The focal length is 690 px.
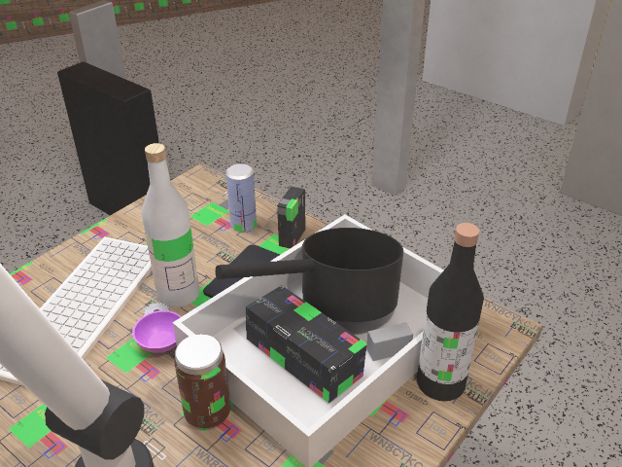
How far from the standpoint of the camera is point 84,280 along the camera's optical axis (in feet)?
4.065

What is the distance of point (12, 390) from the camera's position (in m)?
1.064

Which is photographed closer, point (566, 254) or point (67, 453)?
point (67, 453)

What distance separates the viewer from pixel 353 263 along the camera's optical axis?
125.0 centimetres

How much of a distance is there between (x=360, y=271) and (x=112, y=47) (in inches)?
82.27

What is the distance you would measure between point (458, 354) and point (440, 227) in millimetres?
1742

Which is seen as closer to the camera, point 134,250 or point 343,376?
point 343,376

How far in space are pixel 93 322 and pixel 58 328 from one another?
0.057 meters

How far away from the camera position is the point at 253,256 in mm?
1306

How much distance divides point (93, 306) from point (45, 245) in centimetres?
155.3

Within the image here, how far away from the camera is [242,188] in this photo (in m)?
1.307

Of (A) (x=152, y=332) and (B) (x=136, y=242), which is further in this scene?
(B) (x=136, y=242)

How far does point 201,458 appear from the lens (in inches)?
38.12

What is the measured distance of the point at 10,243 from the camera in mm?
2611

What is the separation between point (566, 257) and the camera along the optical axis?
2542mm

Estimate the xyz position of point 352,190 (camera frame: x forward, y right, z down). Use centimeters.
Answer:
(289.1, 17.4, -18.2)

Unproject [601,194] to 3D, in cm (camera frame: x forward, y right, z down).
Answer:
(275.1, 116.3, -15.8)

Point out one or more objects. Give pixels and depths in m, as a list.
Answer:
- bowl [155,331]: 1.156 m
- can [241,197]: 1.321 m
- box [305,342]: 1.037 m
- bottle [451,321]: 0.944 m
